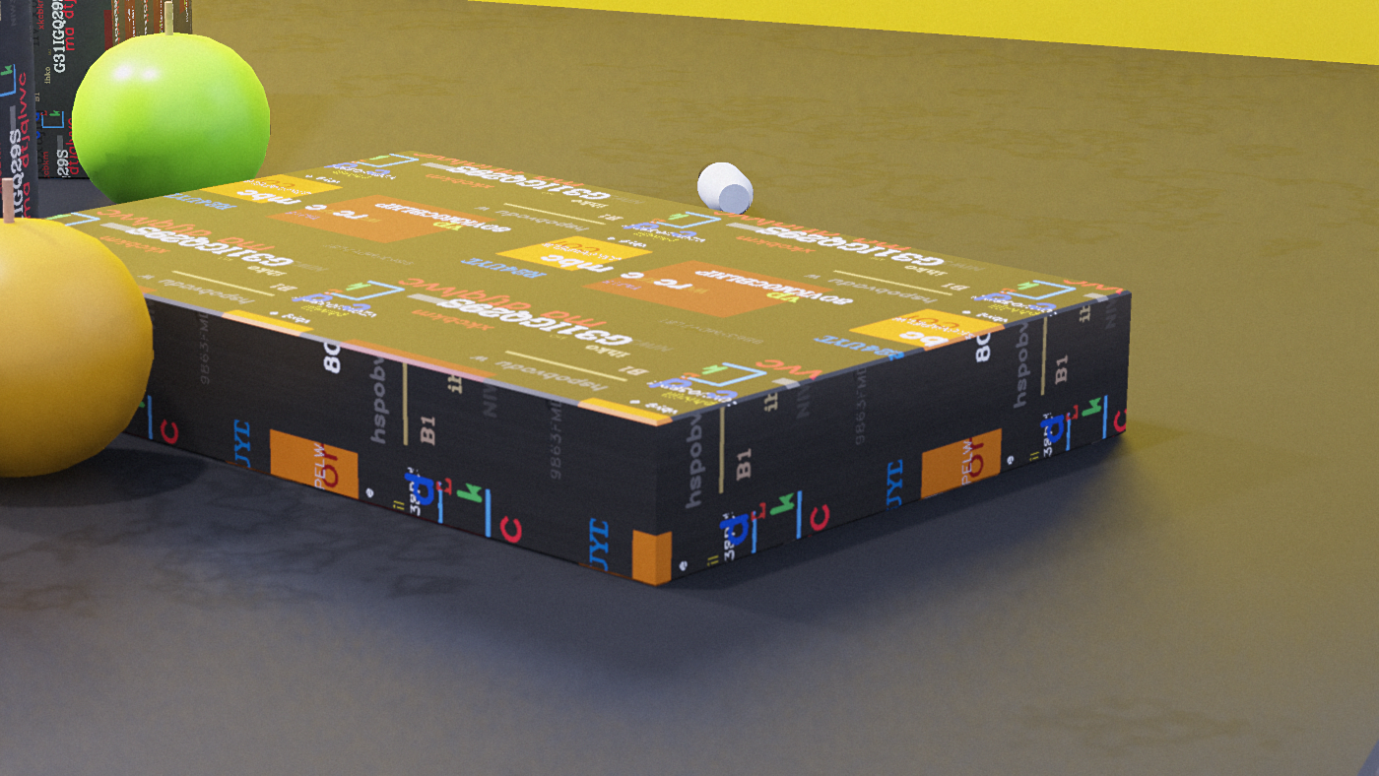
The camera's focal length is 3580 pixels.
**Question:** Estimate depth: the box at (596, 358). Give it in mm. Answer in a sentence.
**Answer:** Along the camera's viewing axis, the box at (596, 358) is 799 mm out.

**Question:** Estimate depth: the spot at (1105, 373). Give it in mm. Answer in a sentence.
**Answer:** Along the camera's viewing axis, the spot at (1105, 373) is 868 mm out.

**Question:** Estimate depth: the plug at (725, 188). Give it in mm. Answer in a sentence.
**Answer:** Along the camera's viewing axis, the plug at (725, 188) is 1111 mm out.

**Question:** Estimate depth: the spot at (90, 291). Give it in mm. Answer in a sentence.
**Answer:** Along the camera's viewing axis, the spot at (90, 291) is 812 mm out.

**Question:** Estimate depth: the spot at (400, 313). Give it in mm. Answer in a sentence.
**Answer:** Along the camera's viewing axis, the spot at (400, 313) is 838 mm out.

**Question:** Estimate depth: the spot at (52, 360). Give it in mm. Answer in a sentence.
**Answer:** Along the camera's viewing axis, the spot at (52, 360) is 803 mm out.

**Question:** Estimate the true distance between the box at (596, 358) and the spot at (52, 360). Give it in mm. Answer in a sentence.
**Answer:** The estimated distance from the spot at (52, 360) to the box at (596, 358) is 122 mm.

